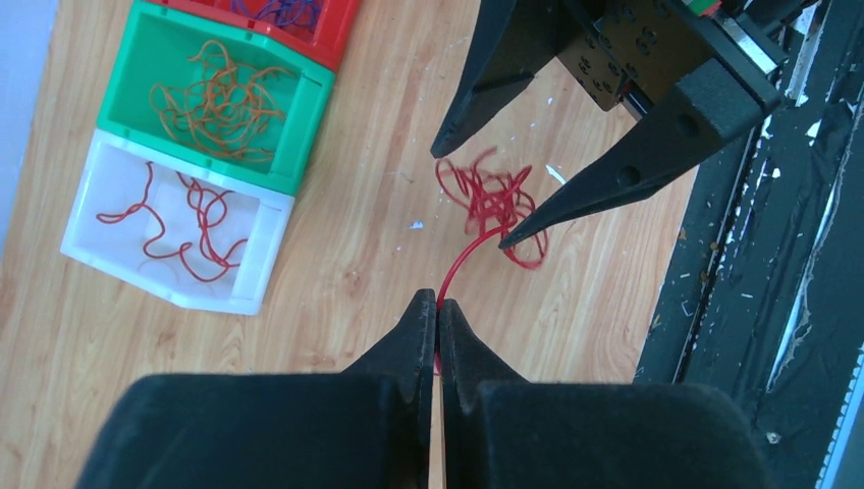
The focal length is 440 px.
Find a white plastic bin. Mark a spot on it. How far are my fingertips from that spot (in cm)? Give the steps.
Where the fingertips would meet: at (437, 303), depth ≈ 14.9 cm
White plastic bin: at (103, 245), depth ≈ 41.4 cm
Forward = object depth - fingertip depth = 41.4 - 14.9 = 26.5 cm
Right of the fingertips ≈ -32.0 cm
Down from the fingertips ≈ -2.2 cm
Total distance = √(forward² + right² + down²) = √(26.5² + (-32.0)² + (-2.2)²) = 41.6 cm
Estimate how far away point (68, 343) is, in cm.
49.7
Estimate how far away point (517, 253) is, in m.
0.403
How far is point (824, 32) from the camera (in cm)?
35.6
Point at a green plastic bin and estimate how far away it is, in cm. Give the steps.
Pixel: (166, 35)
Edge pixels: (115, 62), (317, 129)
Apparent size = √((317 - 115)² + (129 - 62)²) = 213 px
Actual size ≈ 18.8 cm
Distance = focal length × actual size / apparent size = 440 × 18.8 / 213 = 38.8 cm
